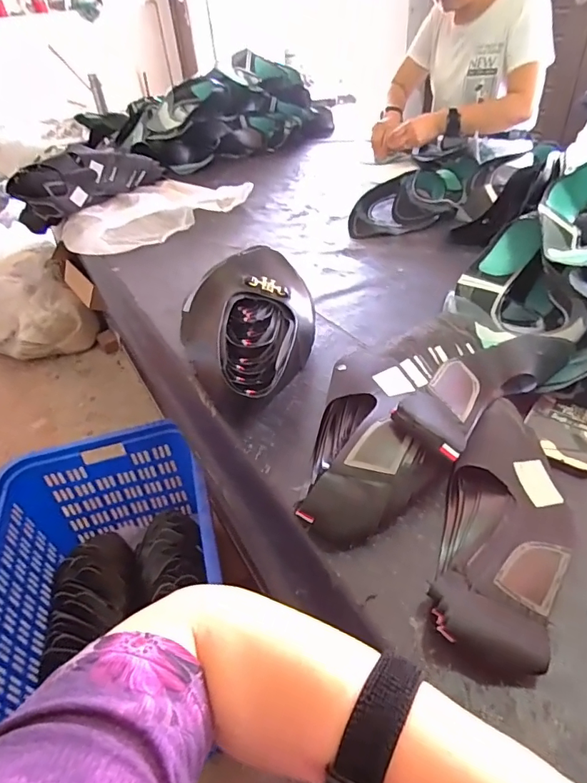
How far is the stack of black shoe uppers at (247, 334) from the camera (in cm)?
62.0
